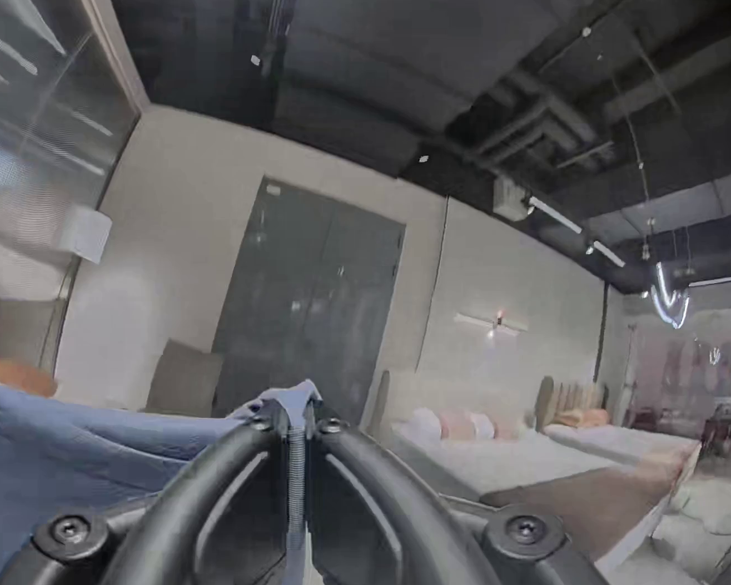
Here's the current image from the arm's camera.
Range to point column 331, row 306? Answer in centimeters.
~277.4 cm

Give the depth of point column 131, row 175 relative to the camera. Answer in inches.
~83.7 in

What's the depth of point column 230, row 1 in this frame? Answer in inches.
~75.0 in

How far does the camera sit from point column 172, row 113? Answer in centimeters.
~228.7 cm

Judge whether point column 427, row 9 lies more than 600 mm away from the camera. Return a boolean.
true

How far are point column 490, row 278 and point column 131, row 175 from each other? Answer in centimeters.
~380.6 cm

